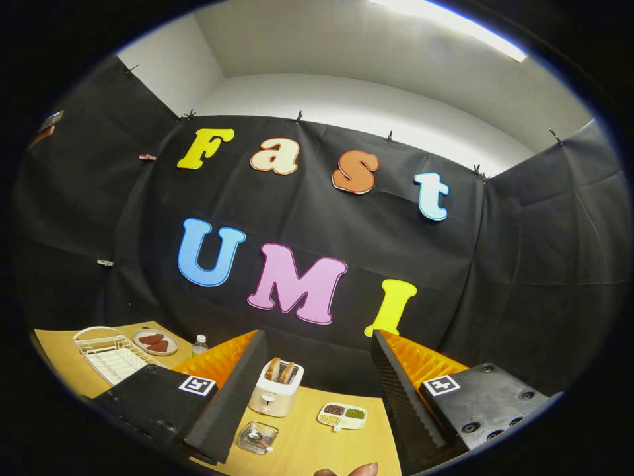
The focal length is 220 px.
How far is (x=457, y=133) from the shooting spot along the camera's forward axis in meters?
0.996

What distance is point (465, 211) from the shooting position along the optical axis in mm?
865

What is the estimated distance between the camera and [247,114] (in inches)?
41.74

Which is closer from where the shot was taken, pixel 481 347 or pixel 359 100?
pixel 481 347

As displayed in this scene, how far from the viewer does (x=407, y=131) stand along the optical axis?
39.21 inches

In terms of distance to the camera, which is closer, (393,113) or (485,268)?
(485,268)

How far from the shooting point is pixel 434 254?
832 mm

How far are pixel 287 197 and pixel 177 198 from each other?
1.884 feet

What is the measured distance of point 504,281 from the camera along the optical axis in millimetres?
639

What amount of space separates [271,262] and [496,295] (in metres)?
0.974

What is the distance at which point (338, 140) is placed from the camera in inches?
37.27

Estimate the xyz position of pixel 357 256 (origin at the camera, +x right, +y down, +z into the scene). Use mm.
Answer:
(158, 81, 833)

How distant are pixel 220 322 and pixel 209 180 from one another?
0.742 m

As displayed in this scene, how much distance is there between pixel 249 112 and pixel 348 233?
103.3cm

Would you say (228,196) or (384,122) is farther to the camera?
(384,122)

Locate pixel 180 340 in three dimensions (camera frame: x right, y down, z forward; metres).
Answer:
(-0.615, 0.513, 0.716)

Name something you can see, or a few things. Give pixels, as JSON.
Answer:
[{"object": "table", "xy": [306, 433]}, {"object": "clear basket", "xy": [257, 438]}, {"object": "dish rack", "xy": [109, 357]}]

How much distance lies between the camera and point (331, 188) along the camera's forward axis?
890mm
